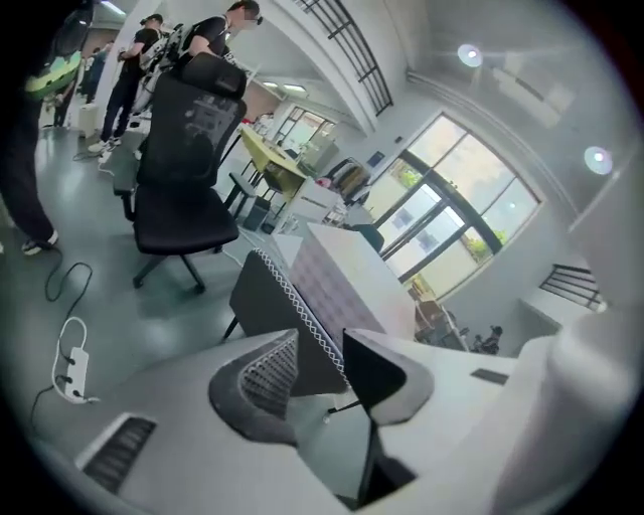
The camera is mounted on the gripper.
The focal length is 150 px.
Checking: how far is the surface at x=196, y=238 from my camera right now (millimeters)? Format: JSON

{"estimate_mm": 571}

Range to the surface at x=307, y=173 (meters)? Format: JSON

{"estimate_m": 1.504}

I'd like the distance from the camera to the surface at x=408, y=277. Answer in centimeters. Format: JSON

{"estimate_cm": 358.7}

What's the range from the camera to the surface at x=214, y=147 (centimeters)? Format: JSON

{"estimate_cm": 65.0}

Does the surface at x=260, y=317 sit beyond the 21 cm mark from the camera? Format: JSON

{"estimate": true}

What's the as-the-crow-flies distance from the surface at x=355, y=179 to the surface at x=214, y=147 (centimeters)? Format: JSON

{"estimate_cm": 357.2}

